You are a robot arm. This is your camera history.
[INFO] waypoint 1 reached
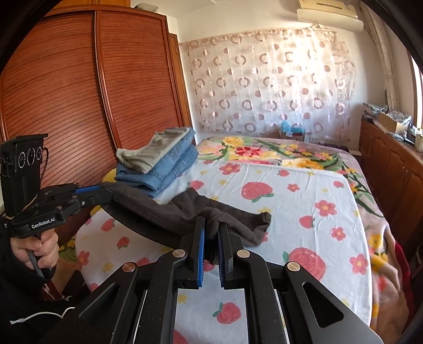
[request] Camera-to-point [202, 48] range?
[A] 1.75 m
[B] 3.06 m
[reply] A
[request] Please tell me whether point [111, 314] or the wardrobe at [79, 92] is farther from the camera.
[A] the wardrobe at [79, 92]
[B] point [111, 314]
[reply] A
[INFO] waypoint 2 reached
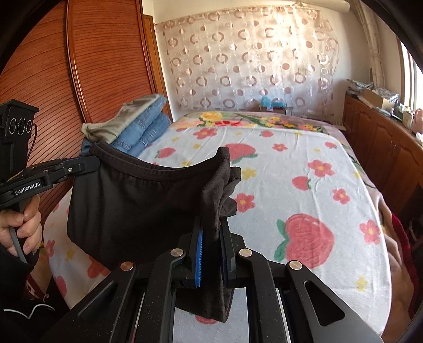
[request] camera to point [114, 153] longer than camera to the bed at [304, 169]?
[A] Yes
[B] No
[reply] B
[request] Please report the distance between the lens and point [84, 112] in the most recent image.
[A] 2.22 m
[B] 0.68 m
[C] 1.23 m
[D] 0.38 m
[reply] B
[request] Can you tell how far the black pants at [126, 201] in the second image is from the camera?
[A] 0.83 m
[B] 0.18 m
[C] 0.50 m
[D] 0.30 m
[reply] B
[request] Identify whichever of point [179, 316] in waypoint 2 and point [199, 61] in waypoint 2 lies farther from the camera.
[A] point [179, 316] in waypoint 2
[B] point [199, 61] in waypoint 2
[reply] B
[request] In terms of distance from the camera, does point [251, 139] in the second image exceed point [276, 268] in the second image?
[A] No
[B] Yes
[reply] B
